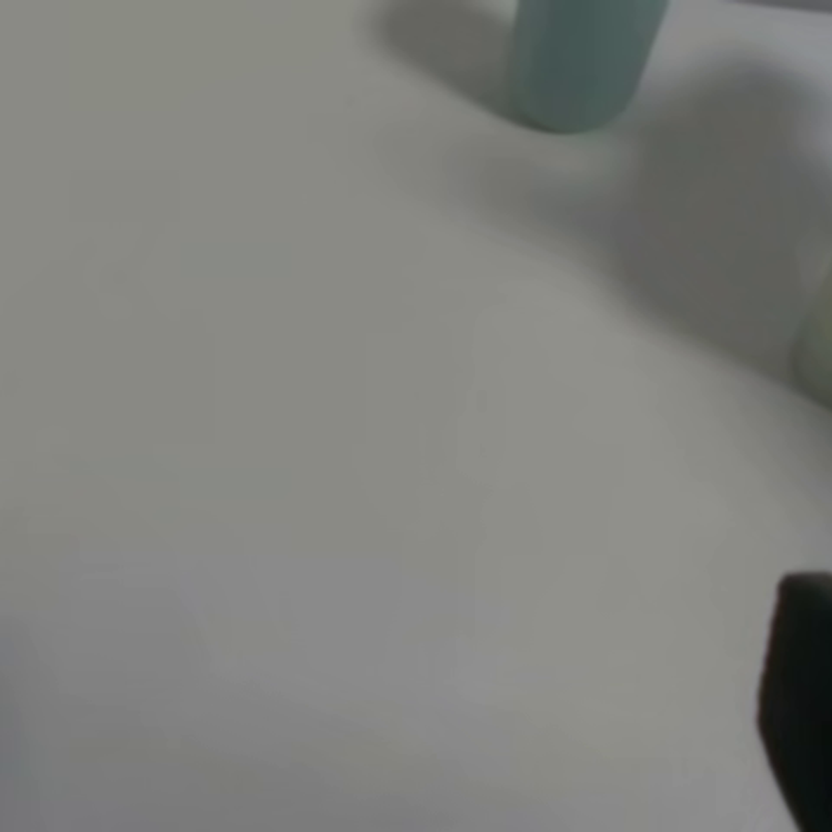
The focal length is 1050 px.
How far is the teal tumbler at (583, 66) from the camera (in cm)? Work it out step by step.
Actual size ≈ 5.7 cm
Endpoints: (507, 66), (643, 66)
Apparent size = 643 - 507 = 136 px
Depth = focal length · actual size / apparent size = 1050 · 5.7 / 136 = 44.0 cm
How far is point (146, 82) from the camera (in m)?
0.498
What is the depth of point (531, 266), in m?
0.422
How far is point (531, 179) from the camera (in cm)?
45.5
